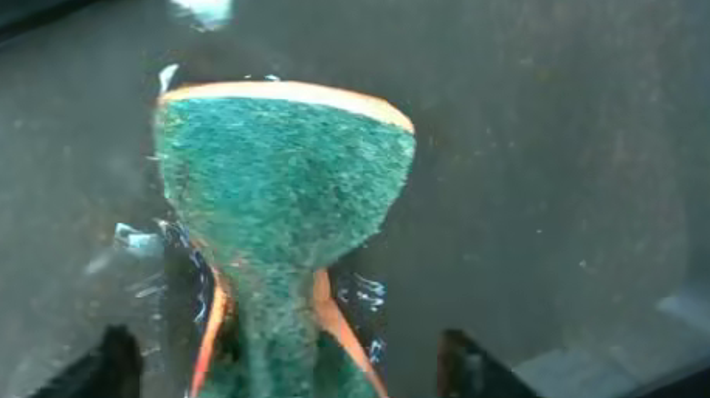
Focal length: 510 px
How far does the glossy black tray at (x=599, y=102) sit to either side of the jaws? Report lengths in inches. I'd say 3.4 in to the right.
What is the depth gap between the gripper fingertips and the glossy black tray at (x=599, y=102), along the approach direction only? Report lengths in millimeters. Approx. 63 mm.
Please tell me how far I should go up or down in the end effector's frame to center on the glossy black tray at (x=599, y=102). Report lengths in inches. Move the gripper 1.2 in up.
